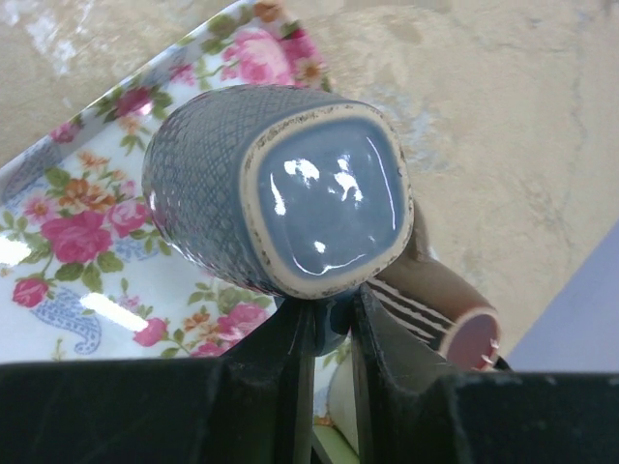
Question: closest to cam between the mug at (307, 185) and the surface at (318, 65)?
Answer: The mug at (307, 185).

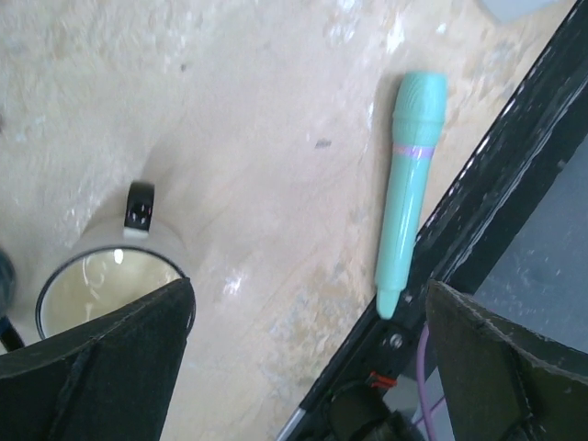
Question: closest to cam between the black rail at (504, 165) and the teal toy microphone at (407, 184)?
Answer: The teal toy microphone.

